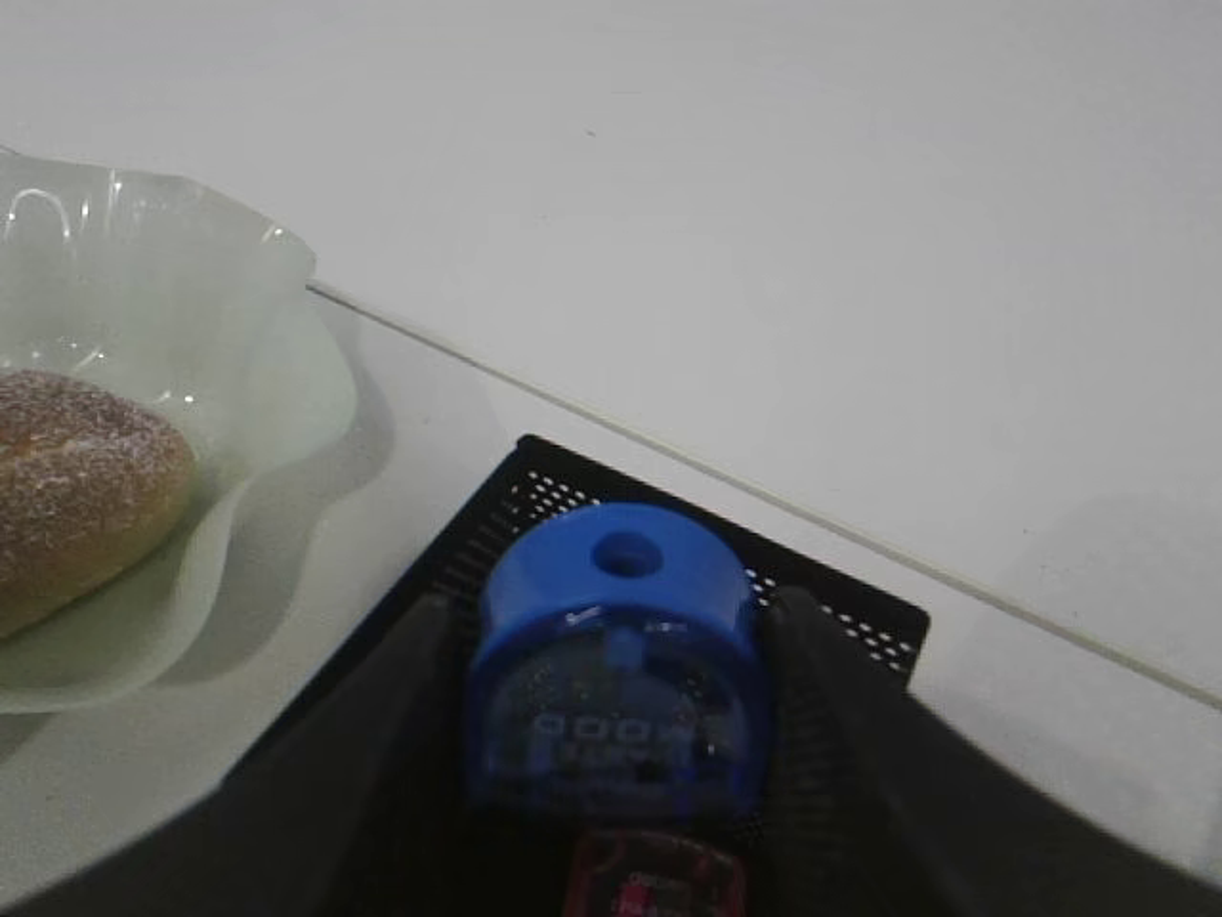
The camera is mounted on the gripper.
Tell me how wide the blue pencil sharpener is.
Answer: In reality, the blue pencil sharpener is 1.2 inches wide.
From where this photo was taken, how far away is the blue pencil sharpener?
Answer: From the viewpoint of this photo, the blue pencil sharpener is 3.9 inches away.
